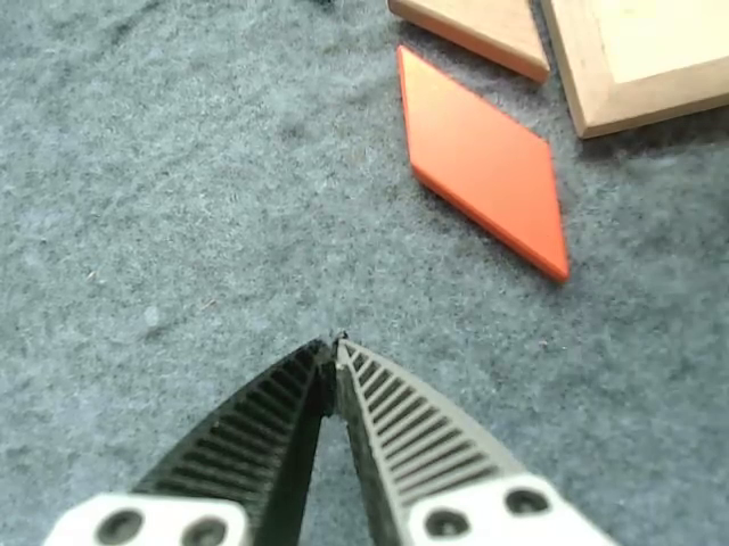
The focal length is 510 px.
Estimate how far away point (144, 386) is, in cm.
14.9
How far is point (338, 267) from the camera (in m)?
0.143
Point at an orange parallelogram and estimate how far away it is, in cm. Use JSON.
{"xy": [484, 159], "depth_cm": 13.0}
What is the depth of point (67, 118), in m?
0.164
